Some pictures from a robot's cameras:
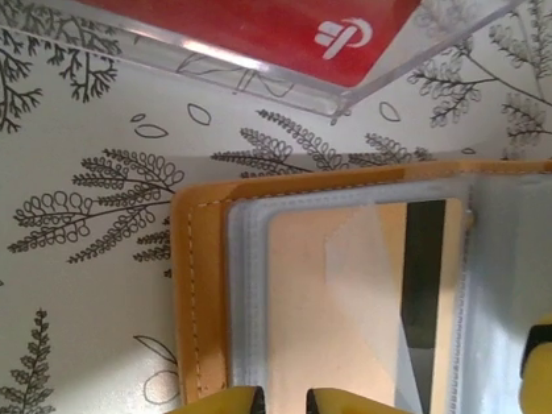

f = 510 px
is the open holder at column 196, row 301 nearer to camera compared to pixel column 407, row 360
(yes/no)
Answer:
Yes
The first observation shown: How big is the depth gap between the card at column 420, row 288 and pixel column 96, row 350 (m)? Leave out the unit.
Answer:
0.022
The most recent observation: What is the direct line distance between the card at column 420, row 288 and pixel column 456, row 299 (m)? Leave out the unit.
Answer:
0.014
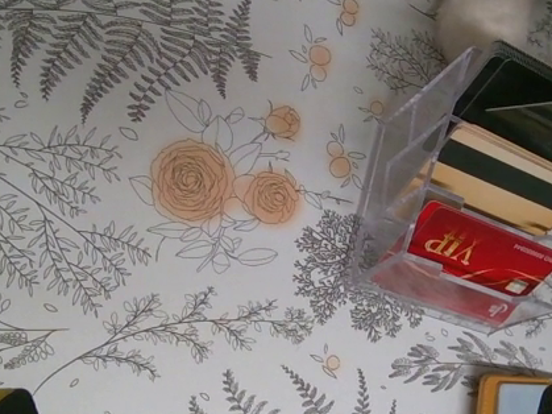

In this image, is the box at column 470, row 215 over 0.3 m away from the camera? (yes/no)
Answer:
No
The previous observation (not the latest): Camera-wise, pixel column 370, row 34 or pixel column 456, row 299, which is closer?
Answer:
pixel column 370, row 34
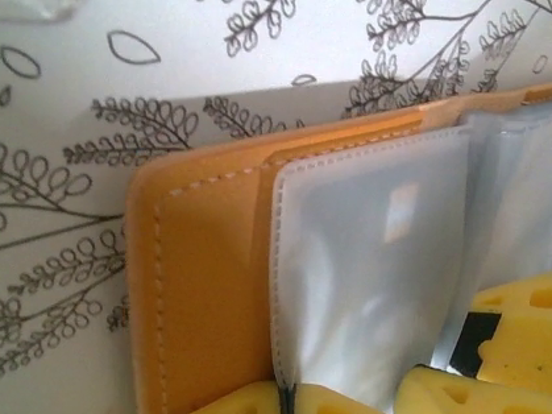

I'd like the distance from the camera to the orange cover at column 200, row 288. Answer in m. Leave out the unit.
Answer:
0.075
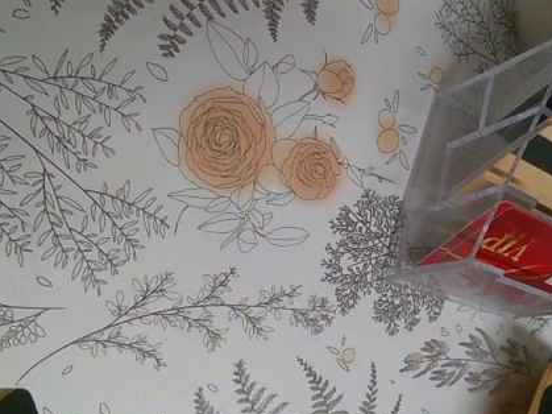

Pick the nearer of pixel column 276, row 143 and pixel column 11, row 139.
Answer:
pixel column 11, row 139
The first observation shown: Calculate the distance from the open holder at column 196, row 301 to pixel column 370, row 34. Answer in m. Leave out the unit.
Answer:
0.061
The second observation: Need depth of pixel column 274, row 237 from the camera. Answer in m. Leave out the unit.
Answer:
0.258
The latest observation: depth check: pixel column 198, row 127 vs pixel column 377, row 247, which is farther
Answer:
pixel column 377, row 247
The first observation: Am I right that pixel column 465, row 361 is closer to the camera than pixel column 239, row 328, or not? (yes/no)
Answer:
No
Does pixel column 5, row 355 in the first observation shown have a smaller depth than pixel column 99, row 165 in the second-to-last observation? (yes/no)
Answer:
No
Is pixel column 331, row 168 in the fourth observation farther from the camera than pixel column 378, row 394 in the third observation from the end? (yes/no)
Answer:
No
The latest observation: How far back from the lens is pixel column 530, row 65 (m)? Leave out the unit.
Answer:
0.213
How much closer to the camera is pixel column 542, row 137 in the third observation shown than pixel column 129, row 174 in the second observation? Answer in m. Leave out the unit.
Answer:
0.114
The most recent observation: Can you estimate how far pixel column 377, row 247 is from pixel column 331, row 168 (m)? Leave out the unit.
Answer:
0.046
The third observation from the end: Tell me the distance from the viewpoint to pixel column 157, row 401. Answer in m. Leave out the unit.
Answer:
0.229
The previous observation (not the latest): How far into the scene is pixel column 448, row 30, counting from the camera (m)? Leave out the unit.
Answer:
0.103
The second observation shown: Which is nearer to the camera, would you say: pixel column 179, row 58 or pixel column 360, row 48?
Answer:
pixel column 179, row 58
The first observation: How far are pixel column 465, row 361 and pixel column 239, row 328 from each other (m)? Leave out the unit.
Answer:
0.070
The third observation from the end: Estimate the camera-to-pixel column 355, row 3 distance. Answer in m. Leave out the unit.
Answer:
0.291
